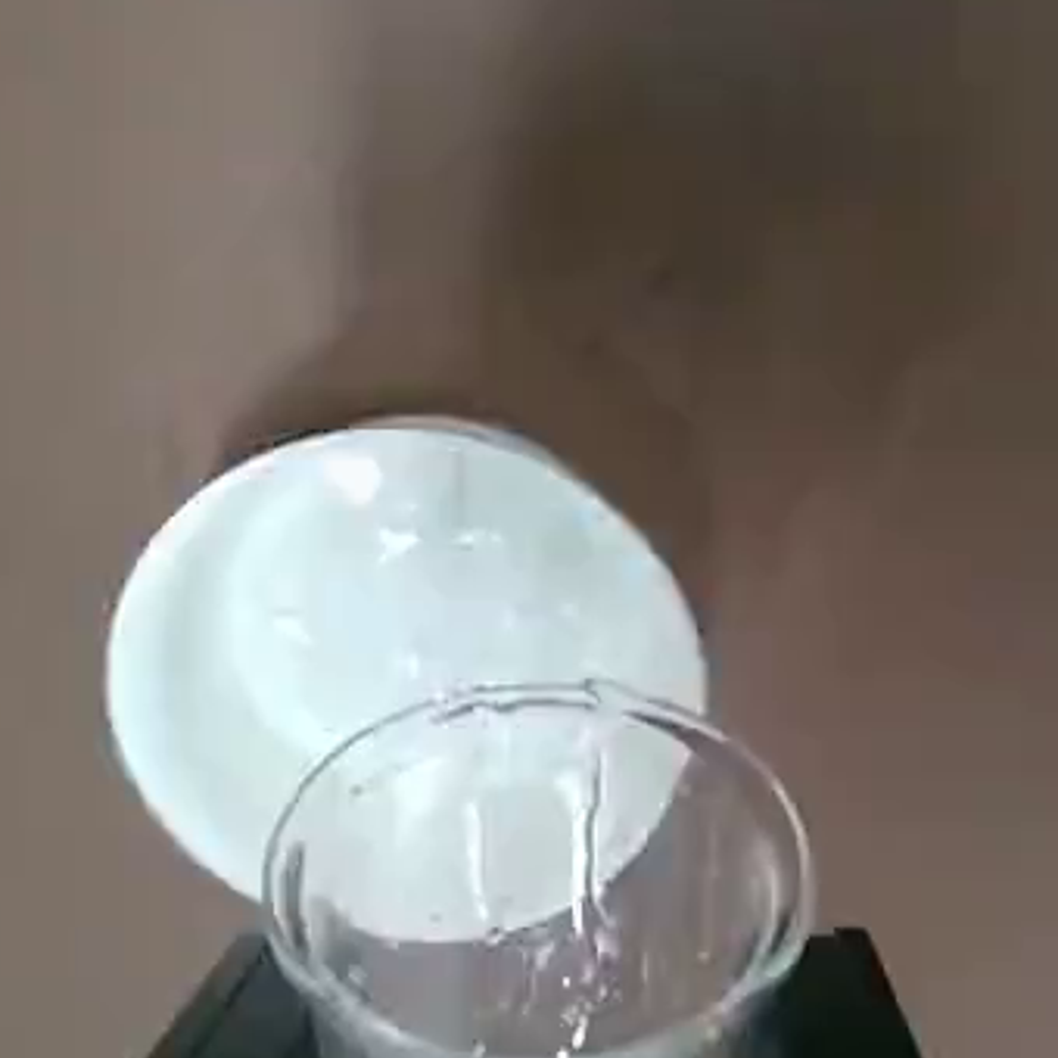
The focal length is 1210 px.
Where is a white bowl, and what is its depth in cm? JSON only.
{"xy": [368, 571], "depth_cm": 24.2}
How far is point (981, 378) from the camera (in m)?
0.264
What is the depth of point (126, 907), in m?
0.315
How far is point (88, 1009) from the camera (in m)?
0.330
